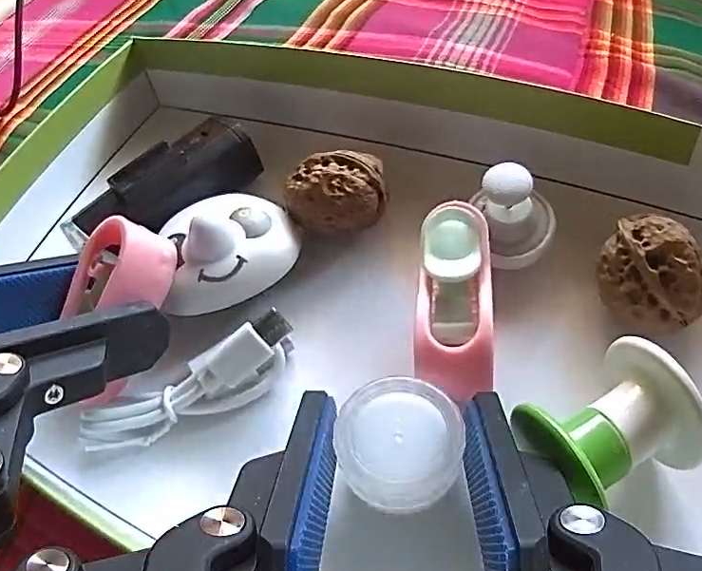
Give the 3D distance separating the point at [607, 531] and the point at [613, 496]. Report lengths in centimetres. No need to be exact. Leave out the unit.
5
Please report the distance between the lens and the point at [396, 456]. Report lengths in centimetres. No need to be exact. Leave out the unit.
11
Does the camera see the point at [613, 496] from a shorter distance than the point at [607, 531]? Yes or no?
No.
Give me the range from the camera to the point at [337, 368]. Report lengths in centimetres. No need to be exact. Leave out the unit.
15
Say the depth of the point at [367, 482]. Report lengths in centimetres. No need to be exact. Leave out the unit.
11
